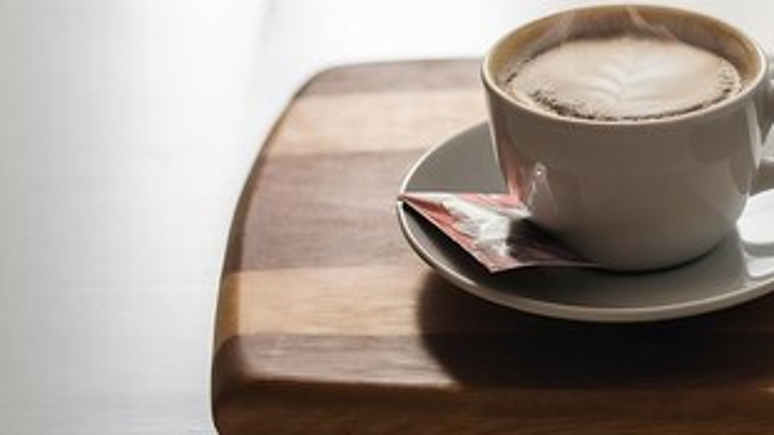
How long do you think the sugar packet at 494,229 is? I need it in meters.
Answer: around 0.064 m
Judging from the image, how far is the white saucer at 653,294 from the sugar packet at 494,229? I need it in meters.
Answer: around 0.058 m
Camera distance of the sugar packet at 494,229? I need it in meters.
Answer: around 0.942 m
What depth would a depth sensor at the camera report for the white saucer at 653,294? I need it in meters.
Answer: around 0.928 m
